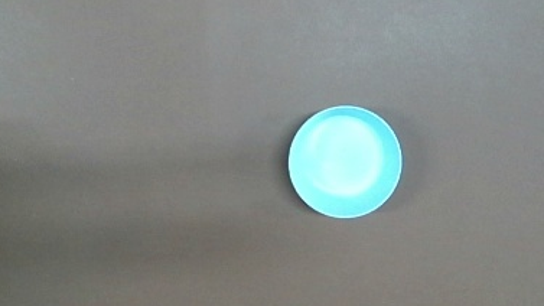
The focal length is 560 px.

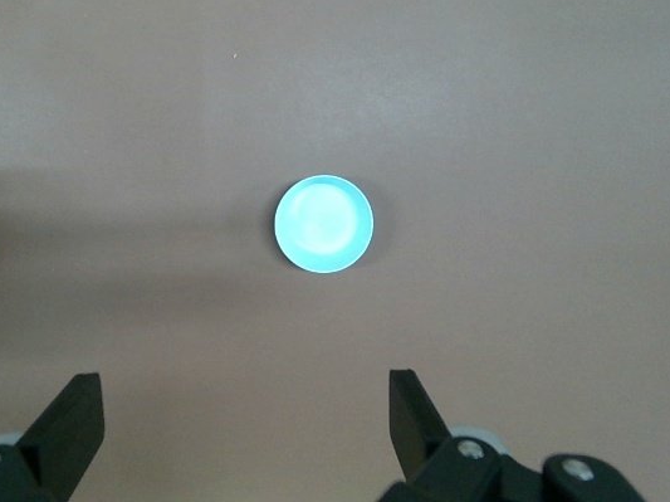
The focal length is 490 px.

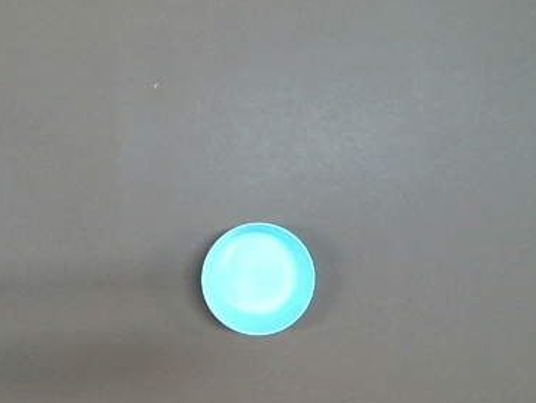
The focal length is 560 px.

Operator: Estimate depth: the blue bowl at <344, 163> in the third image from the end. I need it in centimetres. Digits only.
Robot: 62.8
